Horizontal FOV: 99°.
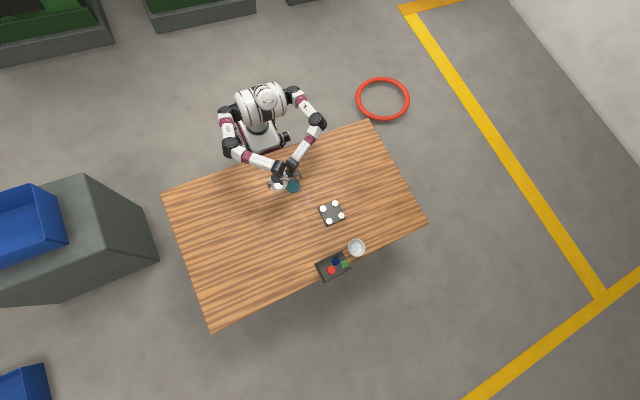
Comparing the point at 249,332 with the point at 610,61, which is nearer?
the point at 249,332

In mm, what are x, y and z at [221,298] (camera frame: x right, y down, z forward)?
(-623, 623, 1752)

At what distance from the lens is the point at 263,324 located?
2.431m

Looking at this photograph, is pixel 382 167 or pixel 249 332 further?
pixel 249 332

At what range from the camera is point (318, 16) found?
141.72 inches

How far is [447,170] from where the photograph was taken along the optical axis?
3.192 metres

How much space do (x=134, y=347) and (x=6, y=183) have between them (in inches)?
73.54

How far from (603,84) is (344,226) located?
4296 millimetres

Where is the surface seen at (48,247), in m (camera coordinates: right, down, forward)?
(-1.515, 0.265, 1.545)

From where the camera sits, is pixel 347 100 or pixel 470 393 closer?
pixel 470 393

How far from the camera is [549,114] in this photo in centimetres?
369.6

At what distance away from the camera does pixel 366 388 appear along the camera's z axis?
240.2cm

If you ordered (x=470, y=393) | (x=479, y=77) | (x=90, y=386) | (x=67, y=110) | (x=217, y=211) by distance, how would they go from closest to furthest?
(x=217, y=211) → (x=90, y=386) → (x=470, y=393) → (x=67, y=110) → (x=479, y=77)

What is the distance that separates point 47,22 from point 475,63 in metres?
4.835

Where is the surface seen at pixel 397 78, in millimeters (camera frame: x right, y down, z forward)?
(976, -1531, 3488)

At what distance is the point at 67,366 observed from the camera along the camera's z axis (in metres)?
2.140

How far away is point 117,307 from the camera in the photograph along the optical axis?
2305mm

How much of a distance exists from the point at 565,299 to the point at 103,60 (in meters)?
5.530

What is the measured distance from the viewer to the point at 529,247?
305.3 centimetres

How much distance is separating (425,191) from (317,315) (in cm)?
174.1

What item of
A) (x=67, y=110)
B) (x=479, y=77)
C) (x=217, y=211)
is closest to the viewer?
(x=217, y=211)

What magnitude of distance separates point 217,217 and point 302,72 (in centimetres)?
221.0

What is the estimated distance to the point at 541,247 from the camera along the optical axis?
3.076 m
